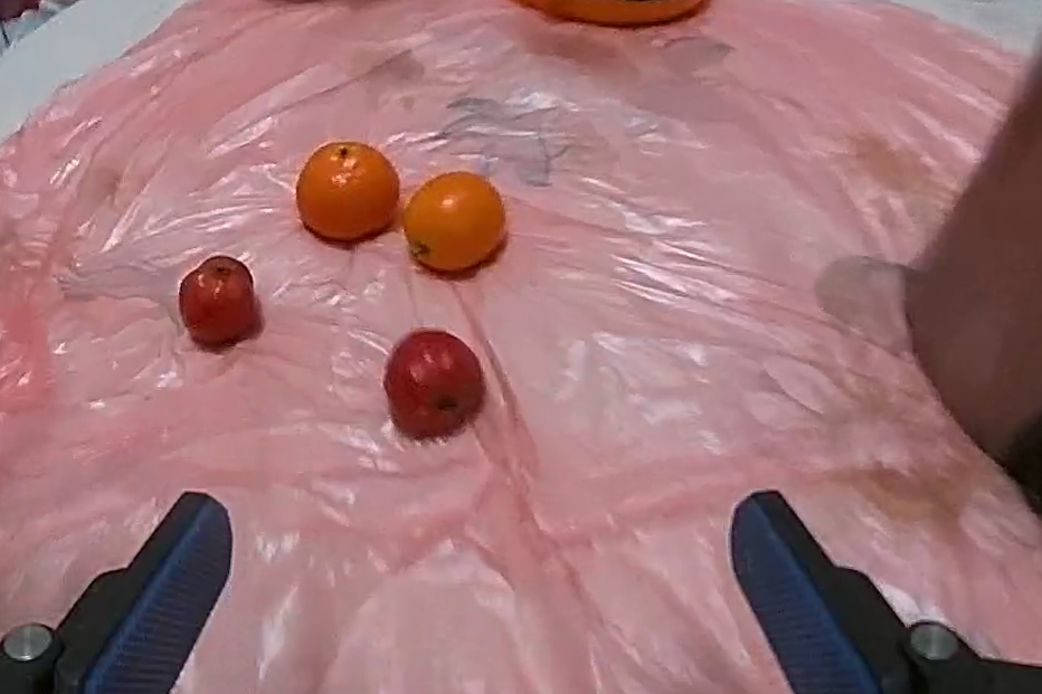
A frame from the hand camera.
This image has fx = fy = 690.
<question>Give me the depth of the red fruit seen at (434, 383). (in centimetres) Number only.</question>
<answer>21.7</answer>
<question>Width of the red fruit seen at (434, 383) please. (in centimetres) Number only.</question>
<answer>3.2</answer>
